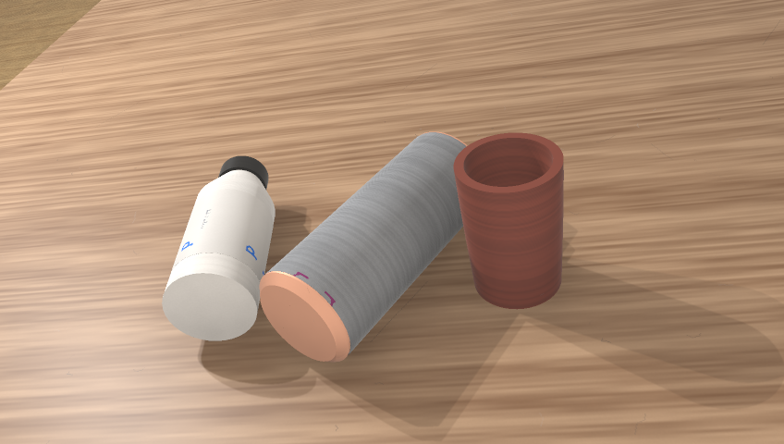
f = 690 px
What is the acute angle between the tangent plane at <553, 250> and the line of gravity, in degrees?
2 degrees.

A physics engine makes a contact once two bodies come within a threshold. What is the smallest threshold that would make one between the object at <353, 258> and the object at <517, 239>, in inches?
0.4 inches.

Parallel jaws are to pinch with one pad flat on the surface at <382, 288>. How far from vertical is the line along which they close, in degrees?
79 degrees.

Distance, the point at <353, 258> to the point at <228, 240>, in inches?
2.9 inches.

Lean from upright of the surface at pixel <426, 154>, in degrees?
81 degrees.

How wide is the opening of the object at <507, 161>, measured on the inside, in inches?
1.6 inches.

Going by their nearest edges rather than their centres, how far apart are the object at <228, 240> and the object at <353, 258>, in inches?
0.3 inches.

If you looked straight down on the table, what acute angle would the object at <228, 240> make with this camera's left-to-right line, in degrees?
88 degrees.

